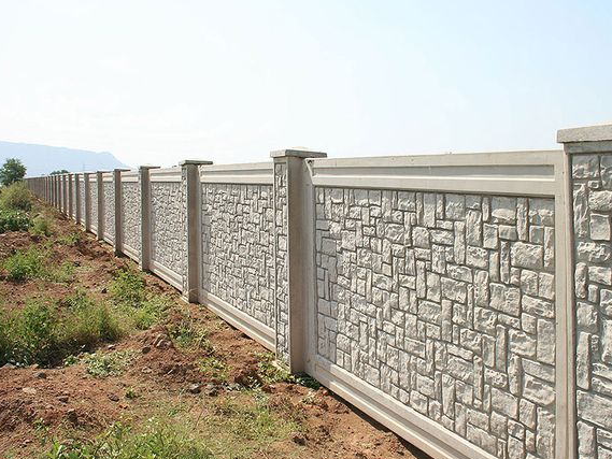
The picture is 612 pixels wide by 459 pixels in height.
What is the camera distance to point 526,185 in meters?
3.65

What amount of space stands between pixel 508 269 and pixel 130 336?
18.4 feet

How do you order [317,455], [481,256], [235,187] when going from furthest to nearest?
[235,187] > [317,455] > [481,256]

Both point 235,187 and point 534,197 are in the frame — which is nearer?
point 534,197

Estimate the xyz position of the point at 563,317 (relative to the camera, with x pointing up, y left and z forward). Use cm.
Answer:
(-49, -143, 339)

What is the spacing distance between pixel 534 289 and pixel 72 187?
90.4 ft

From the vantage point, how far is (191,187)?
10.6 metres

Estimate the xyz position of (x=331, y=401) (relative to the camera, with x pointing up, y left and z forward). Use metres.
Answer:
(-1.69, -0.25, 6.03)

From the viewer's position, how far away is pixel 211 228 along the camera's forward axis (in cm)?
993

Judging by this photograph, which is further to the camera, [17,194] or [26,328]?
[17,194]

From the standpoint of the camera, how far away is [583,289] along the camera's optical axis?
3.21m

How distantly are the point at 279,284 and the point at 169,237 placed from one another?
5.73 m

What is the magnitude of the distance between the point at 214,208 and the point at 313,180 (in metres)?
3.62

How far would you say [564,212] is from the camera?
335 centimetres

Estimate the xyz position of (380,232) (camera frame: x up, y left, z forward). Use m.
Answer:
(-0.03, -0.63, 5.22)

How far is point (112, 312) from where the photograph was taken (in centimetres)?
912

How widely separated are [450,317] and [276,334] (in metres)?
3.18

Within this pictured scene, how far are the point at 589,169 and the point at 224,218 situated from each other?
671 cm

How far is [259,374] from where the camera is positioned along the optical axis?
681 cm

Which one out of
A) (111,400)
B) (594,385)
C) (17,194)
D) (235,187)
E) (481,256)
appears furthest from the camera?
(17,194)

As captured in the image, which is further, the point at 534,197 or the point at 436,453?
the point at 436,453

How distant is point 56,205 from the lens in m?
37.4

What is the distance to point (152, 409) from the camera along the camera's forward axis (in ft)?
18.2
